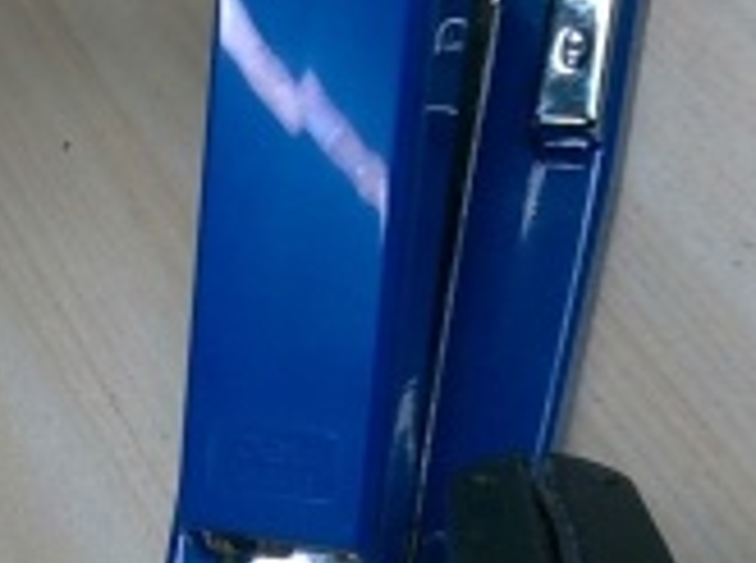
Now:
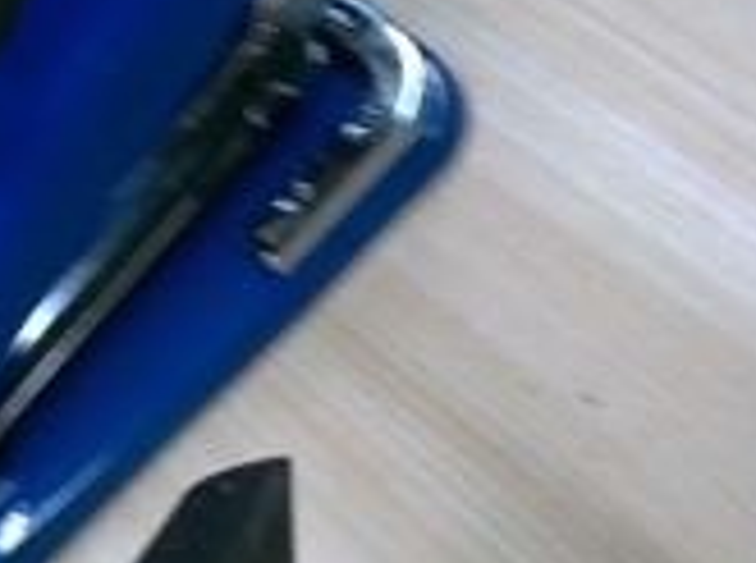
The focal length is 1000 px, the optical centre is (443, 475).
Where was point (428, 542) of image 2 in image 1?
out of view
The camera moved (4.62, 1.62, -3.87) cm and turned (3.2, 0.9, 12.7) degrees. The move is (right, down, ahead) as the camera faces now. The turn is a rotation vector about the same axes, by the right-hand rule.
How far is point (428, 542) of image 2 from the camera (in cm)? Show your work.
In image 1: out of view, so can't triangulate
Estimated depth ≈ 16.9 cm
